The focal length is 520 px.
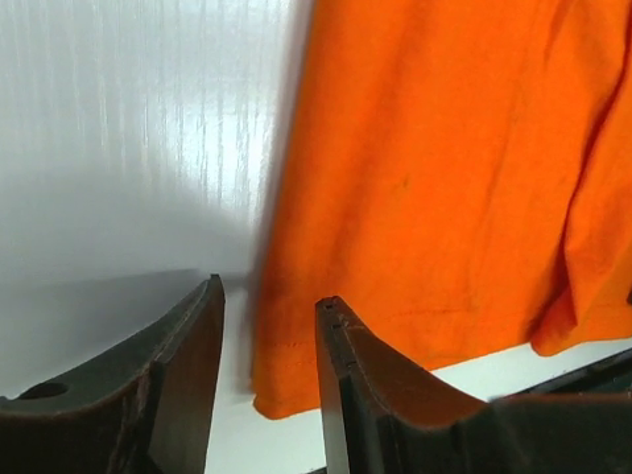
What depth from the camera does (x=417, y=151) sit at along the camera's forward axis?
0.169 meters

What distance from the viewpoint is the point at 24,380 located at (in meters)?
0.132

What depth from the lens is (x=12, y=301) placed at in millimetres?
123

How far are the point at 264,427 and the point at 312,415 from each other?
0.021 metres

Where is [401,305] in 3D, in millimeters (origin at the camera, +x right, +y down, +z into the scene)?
(32, 26, 194)

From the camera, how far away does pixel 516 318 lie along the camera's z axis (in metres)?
0.243

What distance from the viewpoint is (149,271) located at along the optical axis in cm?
14.0

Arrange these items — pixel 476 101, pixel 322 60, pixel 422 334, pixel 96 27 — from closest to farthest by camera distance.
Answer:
1. pixel 96 27
2. pixel 322 60
3. pixel 476 101
4. pixel 422 334

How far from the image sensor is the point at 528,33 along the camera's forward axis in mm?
177

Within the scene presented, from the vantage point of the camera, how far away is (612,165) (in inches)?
9.27

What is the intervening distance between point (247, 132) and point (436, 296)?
0.344 feet

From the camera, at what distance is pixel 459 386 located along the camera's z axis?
248 mm

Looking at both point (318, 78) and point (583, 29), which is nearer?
point (318, 78)

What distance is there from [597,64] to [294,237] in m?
0.142

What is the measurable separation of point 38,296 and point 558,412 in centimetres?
12.6

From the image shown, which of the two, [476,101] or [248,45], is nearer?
[248,45]

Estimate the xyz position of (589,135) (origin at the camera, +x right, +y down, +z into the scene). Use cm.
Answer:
(11.4, -4.2, 22.1)

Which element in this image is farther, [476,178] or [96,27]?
[476,178]

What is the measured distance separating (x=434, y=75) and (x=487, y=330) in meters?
0.124

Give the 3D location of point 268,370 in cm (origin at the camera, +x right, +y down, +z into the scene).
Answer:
(-1.6, 4.4, 16.8)

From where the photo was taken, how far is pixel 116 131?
121mm

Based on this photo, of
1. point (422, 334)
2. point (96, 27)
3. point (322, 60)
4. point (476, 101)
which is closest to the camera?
point (96, 27)

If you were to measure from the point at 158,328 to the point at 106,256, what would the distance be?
3.3 centimetres
